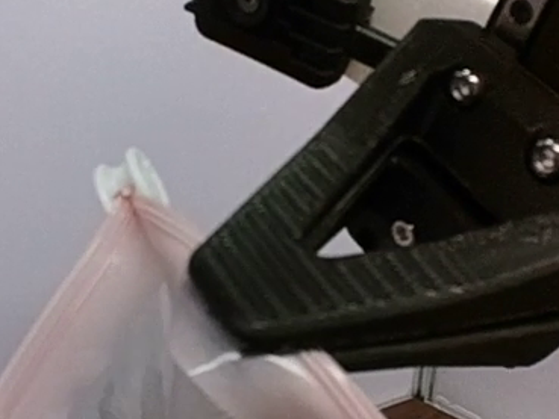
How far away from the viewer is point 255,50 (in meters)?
0.146

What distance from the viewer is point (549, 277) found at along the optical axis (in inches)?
2.68

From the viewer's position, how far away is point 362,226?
0.117 metres

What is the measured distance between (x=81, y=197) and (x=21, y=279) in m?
0.107

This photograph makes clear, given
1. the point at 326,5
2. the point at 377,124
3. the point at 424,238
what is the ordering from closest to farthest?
the point at 377,124 < the point at 424,238 < the point at 326,5

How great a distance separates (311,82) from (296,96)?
0.516m

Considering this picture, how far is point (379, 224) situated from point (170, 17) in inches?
20.41

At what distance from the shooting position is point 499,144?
0.088 metres

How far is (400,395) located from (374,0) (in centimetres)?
74.6

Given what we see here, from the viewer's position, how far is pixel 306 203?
0.072 metres

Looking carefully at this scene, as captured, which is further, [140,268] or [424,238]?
[424,238]

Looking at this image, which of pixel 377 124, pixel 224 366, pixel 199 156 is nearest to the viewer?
pixel 224 366

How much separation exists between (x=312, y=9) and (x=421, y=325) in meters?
0.095

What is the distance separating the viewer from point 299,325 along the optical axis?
2.41 inches

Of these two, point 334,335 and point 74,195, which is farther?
point 74,195

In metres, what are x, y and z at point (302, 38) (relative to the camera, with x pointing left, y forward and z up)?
(-0.007, 0.137, 0.048)

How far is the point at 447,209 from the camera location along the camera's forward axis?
99 mm

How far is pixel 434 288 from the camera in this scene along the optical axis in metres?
0.065

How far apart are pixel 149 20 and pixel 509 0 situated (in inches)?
20.24

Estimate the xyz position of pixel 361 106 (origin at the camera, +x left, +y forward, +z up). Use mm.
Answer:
(-14, 85, 18)

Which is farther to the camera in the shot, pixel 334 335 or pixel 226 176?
pixel 226 176

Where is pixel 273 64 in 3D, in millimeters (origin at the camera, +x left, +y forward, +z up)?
(2, 146, 43)

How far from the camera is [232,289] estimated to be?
0.207 ft
